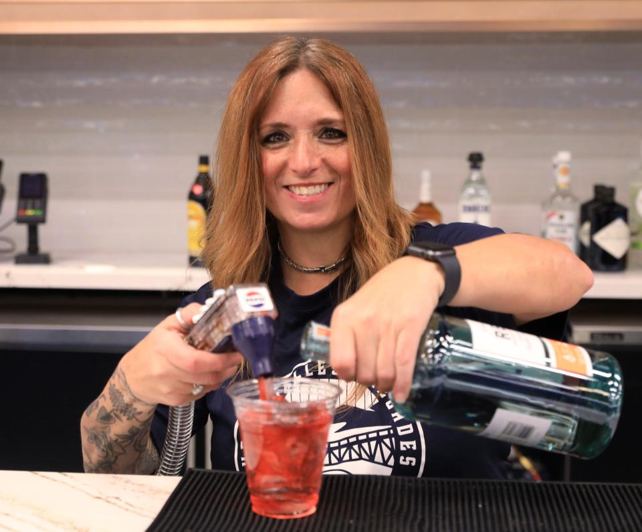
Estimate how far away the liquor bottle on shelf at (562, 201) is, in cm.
233.2
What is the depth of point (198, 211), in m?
2.412
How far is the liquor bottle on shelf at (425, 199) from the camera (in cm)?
245.7
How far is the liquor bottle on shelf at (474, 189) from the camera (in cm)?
241.2
